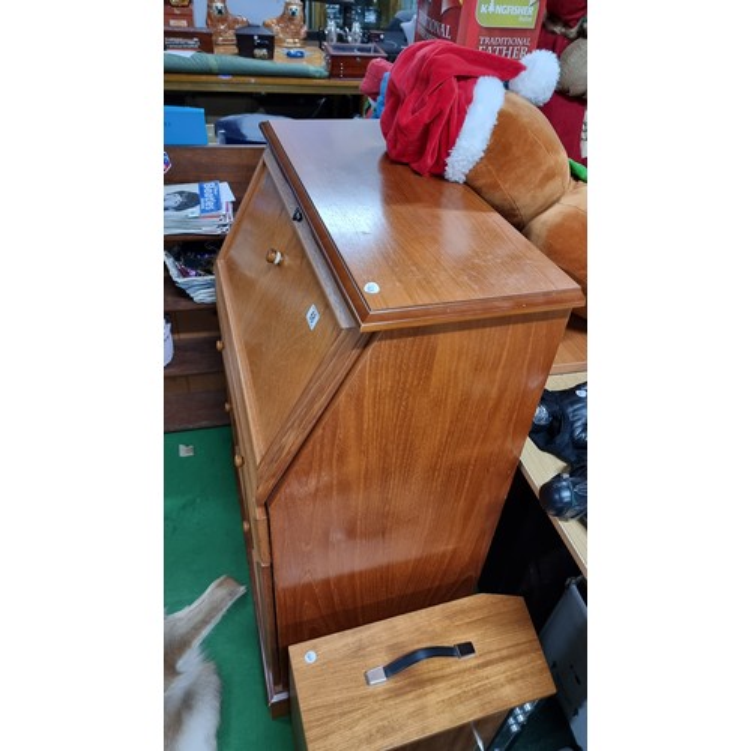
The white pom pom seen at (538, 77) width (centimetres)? I'd estimate 9.7 centimetres.
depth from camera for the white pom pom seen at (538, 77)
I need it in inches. The white pom pom seen at (538, 77) sits about 53.7 inches away.
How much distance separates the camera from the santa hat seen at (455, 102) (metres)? Maybe 1.240 metres.
